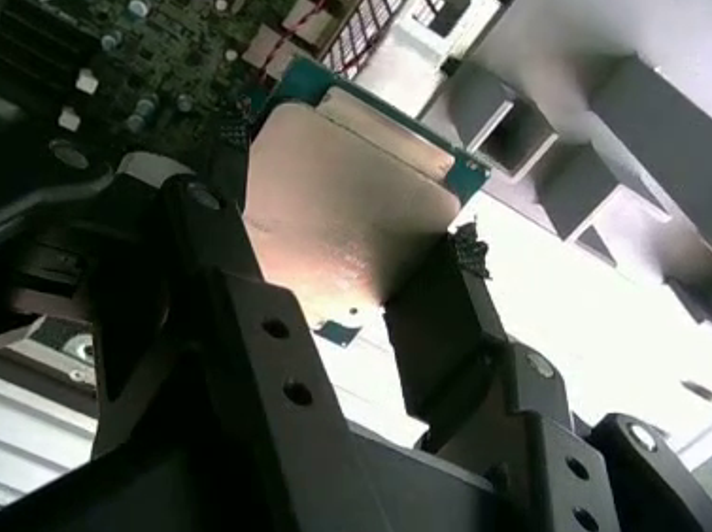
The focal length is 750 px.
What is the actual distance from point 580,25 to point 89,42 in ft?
0.719

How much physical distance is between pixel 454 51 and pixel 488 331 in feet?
0.830

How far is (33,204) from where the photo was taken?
9.0 centimetres

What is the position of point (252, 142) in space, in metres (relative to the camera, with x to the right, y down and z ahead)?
(-0.019, -0.023, 0.136)

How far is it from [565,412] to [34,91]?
29.2 cm

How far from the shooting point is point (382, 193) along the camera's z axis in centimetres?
14.4

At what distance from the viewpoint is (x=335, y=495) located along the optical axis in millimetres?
68

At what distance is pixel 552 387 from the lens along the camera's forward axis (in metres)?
0.119

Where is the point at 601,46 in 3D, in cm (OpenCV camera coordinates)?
(11.2, -10.1, 35.4)

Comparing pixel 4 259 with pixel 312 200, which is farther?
pixel 312 200

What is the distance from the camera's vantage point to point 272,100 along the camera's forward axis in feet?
0.439

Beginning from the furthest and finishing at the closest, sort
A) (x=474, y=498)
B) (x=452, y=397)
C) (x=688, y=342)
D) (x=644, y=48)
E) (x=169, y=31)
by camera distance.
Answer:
(x=688, y=342), (x=644, y=48), (x=169, y=31), (x=452, y=397), (x=474, y=498)

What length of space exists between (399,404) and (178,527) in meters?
0.421

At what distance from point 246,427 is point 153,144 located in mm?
293

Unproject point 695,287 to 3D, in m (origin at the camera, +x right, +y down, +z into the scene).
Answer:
(0.187, 0.012, 0.434)

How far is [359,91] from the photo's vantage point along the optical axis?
0.446ft

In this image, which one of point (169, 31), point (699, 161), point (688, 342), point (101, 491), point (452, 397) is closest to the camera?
point (101, 491)

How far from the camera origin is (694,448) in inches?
20.35

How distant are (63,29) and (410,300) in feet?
0.773

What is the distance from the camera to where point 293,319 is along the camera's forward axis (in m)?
0.089

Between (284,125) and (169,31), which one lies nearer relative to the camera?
(284,125)

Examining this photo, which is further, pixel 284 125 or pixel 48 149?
pixel 284 125

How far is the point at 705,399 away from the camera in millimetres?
494
